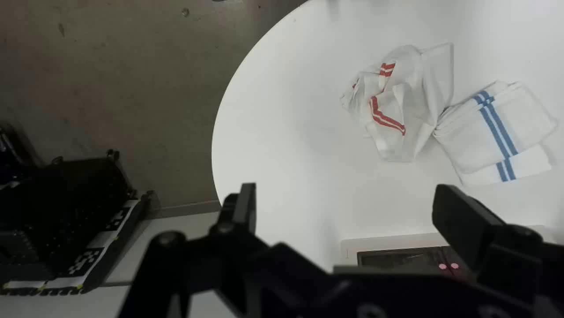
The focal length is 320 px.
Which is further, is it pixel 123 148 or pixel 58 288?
pixel 123 148

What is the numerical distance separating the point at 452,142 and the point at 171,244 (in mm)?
658

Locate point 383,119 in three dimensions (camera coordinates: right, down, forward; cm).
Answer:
(18.7, -7.3, 59.9)

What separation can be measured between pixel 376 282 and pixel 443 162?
2.332ft

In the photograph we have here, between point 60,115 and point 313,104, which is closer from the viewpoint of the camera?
point 313,104

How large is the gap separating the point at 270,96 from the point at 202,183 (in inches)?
50.65

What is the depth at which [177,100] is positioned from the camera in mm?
1681

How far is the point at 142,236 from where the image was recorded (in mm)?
1788

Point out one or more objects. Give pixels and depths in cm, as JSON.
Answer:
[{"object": "crumpled red-striped towel", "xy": [396, 106], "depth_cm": 56.3}, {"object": "folded blue-striped towel", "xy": [493, 133], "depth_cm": 63.0}, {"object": "round white table", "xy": [282, 111], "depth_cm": 73.6}]

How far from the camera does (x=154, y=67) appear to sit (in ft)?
5.298

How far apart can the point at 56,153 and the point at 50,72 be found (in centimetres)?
52.6

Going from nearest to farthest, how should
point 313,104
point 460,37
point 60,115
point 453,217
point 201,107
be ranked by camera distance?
point 453,217 < point 460,37 < point 313,104 < point 201,107 < point 60,115

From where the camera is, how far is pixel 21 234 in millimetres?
1435

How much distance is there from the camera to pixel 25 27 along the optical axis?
162.0 cm

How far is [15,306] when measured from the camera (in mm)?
1581

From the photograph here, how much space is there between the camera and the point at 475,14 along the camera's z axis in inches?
22.73

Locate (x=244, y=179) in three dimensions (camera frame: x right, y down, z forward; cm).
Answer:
(-9.9, 5.1, 84.5)

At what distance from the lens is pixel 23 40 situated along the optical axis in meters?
1.657
